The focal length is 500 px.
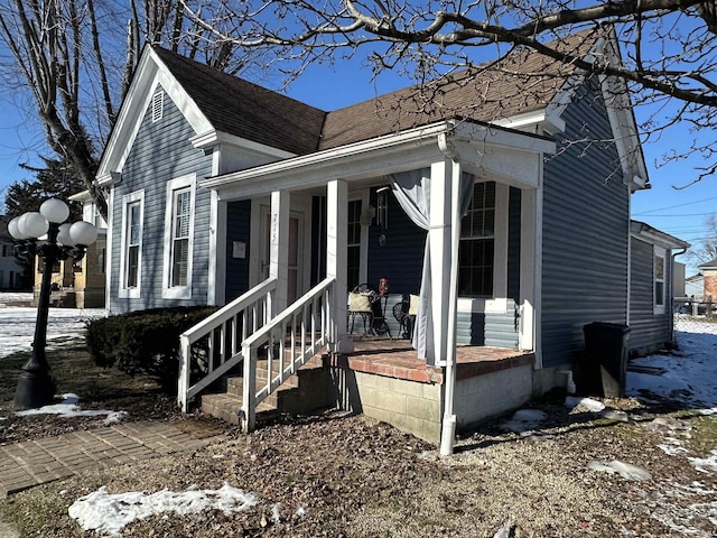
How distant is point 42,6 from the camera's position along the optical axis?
38.9 feet

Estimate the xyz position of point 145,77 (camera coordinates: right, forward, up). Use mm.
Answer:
(-4255, 9891, 3808)

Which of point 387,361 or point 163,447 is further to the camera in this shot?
point 387,361

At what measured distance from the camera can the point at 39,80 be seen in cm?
1229

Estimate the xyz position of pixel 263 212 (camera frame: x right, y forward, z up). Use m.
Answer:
(-1.63, 8.53, 0.97)

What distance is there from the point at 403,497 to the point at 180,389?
124 inches

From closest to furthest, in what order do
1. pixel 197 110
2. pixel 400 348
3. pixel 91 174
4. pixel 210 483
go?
pixel 210 483 → pixel 400 348 → pixel 197 110 → pixel 91 174

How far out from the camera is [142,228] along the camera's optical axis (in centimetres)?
988

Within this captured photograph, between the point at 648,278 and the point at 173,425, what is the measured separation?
33.9 feet

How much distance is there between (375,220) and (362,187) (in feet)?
1.95

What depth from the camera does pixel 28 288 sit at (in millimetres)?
43250

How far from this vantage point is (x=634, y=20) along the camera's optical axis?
3.68 metres

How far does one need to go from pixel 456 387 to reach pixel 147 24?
14176mm

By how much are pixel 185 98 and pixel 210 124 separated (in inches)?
48.1

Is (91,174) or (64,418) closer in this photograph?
(64,418)

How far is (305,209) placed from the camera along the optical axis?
8.97 m

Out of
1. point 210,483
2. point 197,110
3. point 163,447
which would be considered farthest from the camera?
point 197,110

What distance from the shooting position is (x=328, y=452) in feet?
14.2

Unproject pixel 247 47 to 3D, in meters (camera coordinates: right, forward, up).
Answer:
(-1.04, 4.63, 2.07)

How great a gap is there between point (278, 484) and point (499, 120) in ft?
17.2

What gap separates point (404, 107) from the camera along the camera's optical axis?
935cm

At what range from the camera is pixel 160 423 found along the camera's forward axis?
5.18 m

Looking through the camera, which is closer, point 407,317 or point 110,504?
point 110,504
